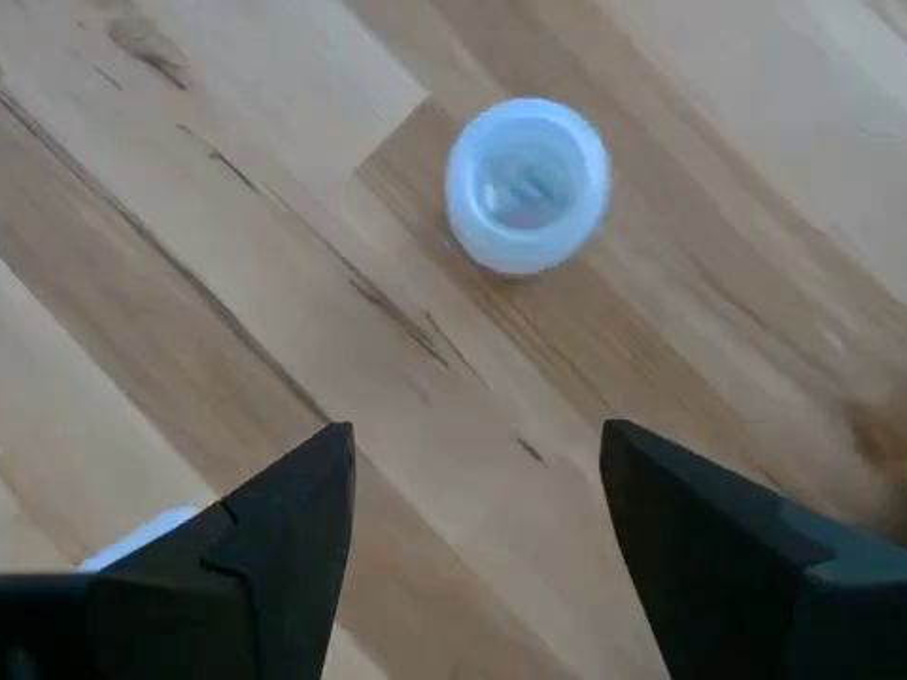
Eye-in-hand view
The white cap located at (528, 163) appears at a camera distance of 173mm.
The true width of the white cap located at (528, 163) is 46mm.
